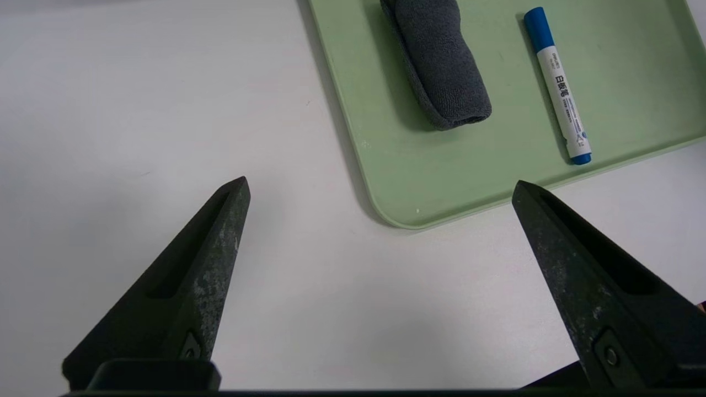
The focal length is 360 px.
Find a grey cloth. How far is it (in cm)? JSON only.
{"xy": [444, 79], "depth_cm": 25.4}
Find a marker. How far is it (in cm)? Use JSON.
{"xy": [535, 18], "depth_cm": 31.3}
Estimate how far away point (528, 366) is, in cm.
27.8
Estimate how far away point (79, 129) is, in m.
0.239
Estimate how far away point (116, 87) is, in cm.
24.8
